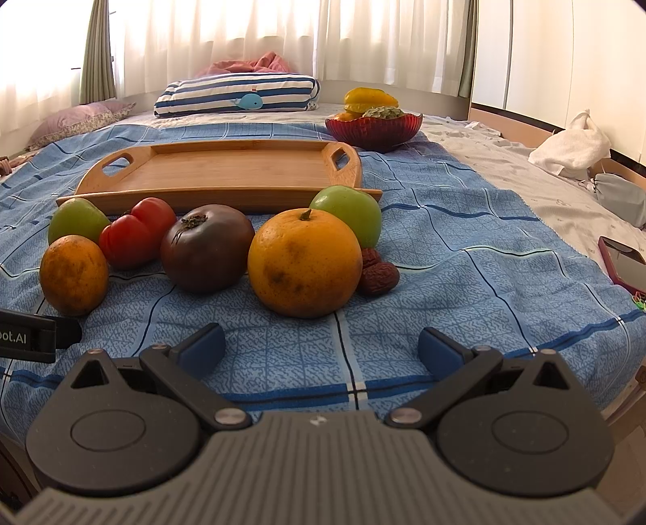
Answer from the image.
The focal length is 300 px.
Looking at point column 290, row 108 and point column 90, row 296, the one further back is point column 290, row 108.
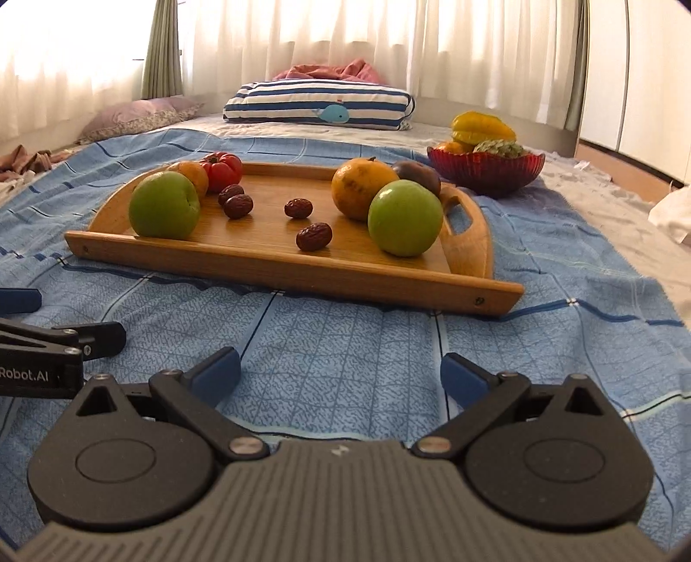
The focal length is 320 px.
Looking at point column 537, row 391 and point column 491, row 364, the one further back is point column 491, row 364.
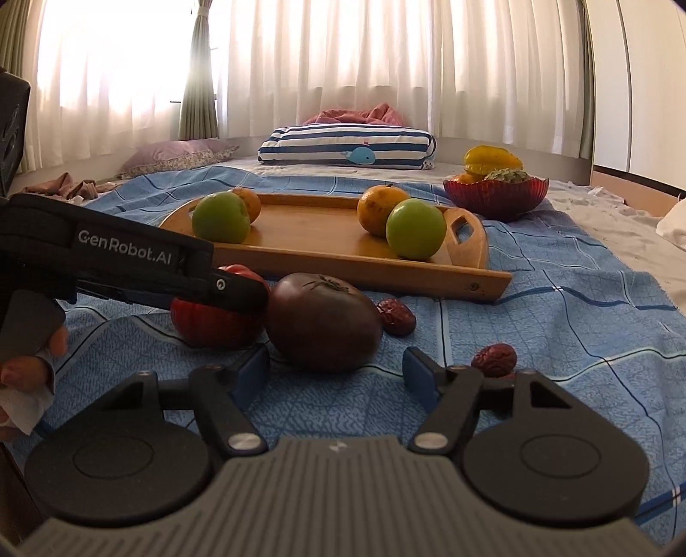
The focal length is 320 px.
Looking at point column 78, row 250 and point column 350, row 168, the one further back is point column 350, row 168.
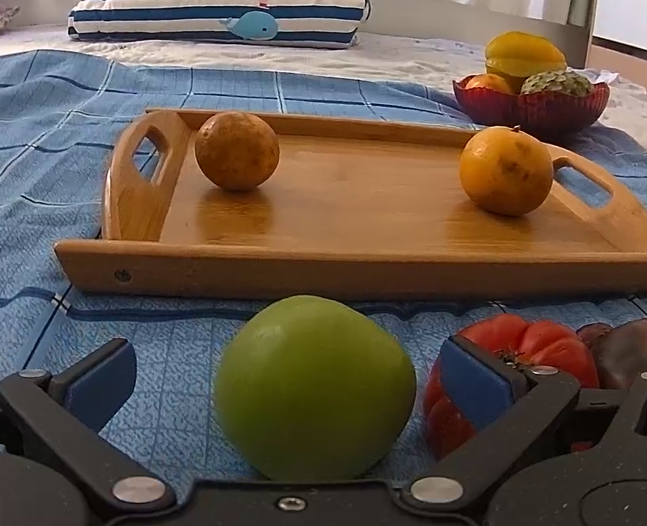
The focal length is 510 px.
Looking at point column 134, row 49 and point column 386, row 473, the one further back is point column 134, row 49.
